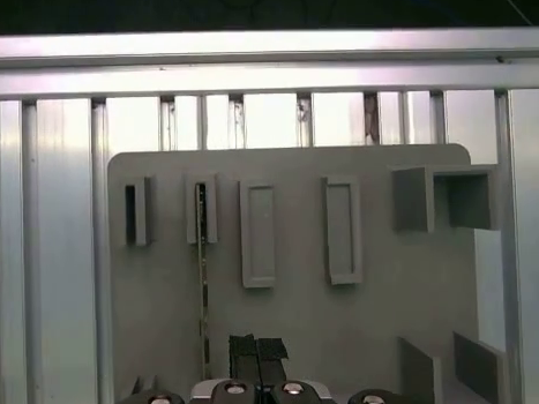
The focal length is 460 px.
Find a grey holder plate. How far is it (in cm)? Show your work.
Location: (314, 267)
Endpoints: (113, 293), (475, 282)
Size in the image = √((475 - 113)² + (293 - 282)²) = 362 px
Actual size ≈ 20.6 cm
Depth = focal length · actual size / size in the image = 460 · 20.6 / 362 = 26.2 cm
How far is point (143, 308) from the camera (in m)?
0.253
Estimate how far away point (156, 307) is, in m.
0.253
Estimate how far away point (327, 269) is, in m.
0.255
